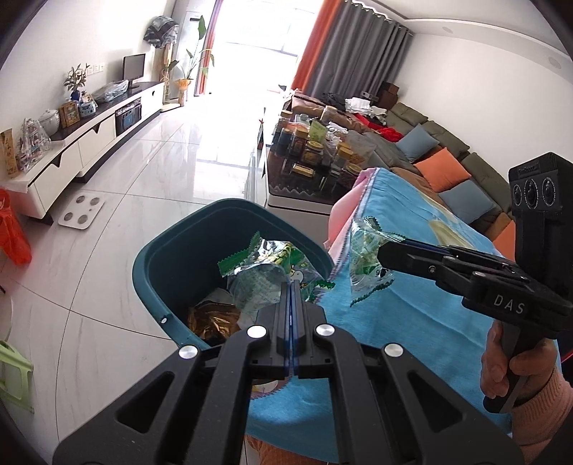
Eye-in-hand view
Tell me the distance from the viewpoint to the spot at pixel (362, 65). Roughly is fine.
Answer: 263 cm
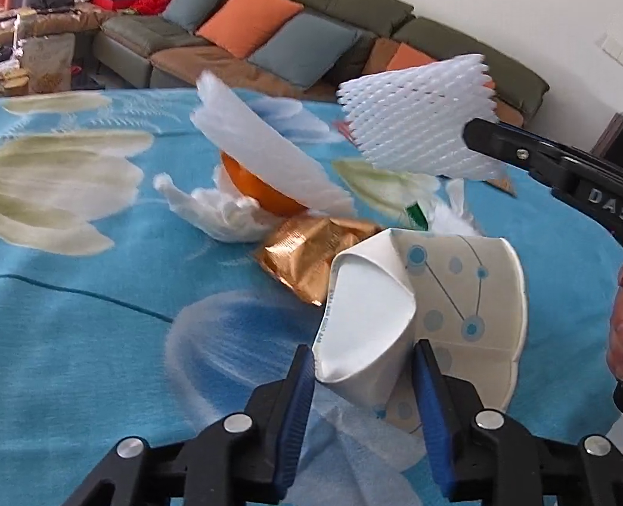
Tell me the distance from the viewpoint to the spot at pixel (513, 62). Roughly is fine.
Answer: 124 cm
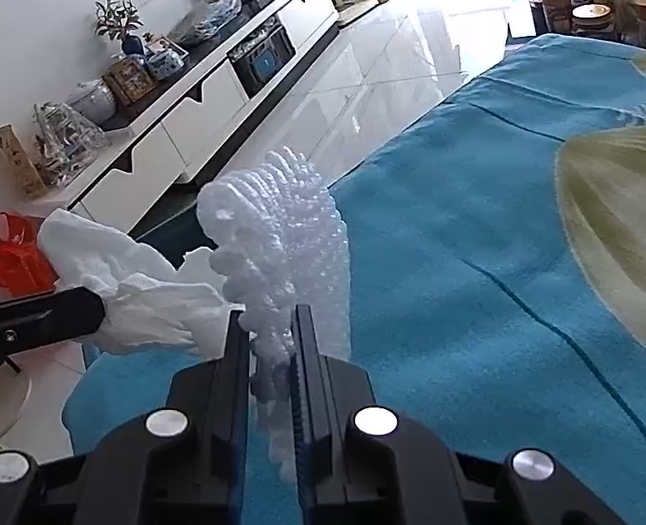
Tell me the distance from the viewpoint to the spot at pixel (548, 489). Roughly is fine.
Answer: 7 cm
